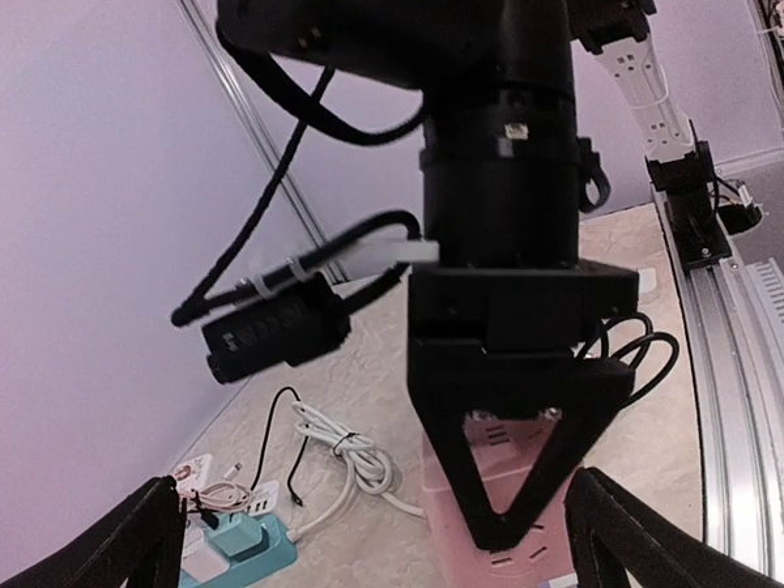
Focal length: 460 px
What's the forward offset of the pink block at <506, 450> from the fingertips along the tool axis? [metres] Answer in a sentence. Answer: The approach depth from the fingertips to the pink block at <506, 450> is about 0.036 m.
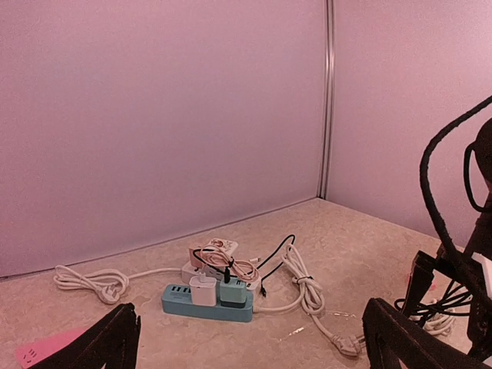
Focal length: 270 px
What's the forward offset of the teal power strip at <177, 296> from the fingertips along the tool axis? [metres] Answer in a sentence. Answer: The approach depth from the fingertips to the teal power strip at <177, 296> is about 0.242 m.
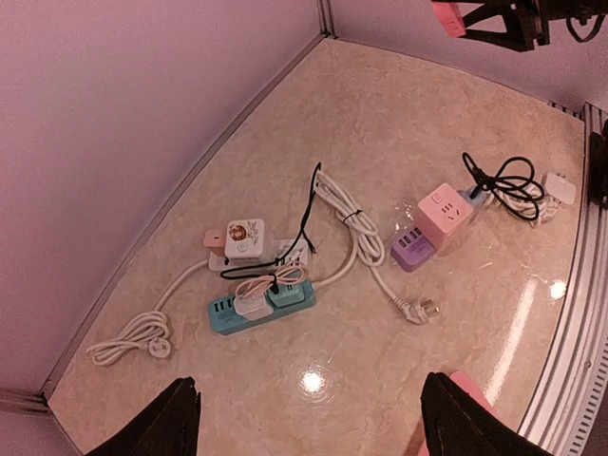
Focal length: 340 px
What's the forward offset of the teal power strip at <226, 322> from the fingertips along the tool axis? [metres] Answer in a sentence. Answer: The approach depth from the fingertips to the teal power strip at <226, 322> is about 0.298 m.
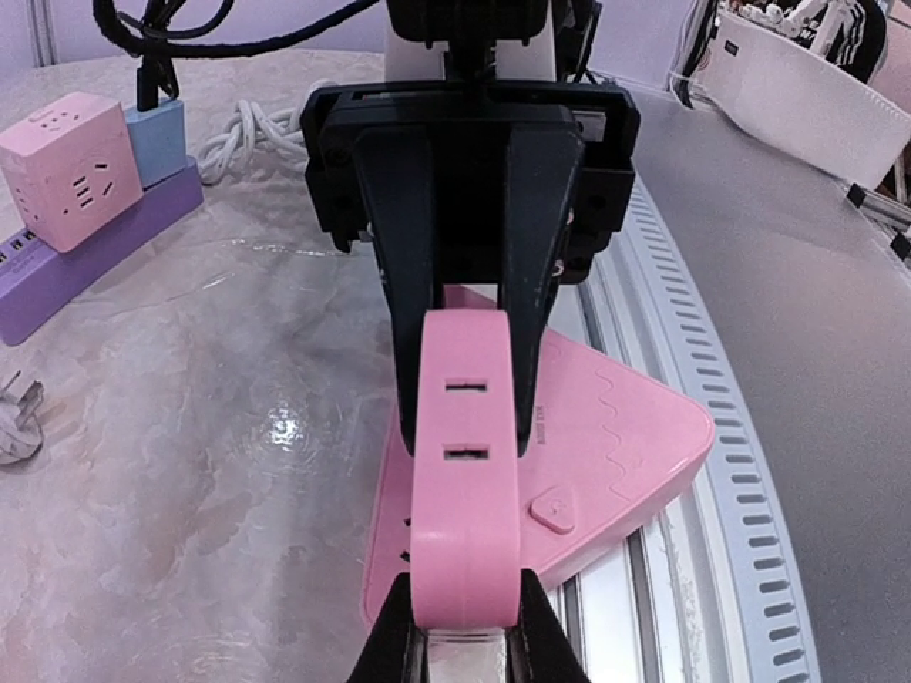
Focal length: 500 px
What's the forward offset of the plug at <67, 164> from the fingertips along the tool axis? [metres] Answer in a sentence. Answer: The approach depth from the fingertips to the plug at <67, 164> is about 0.135 m.
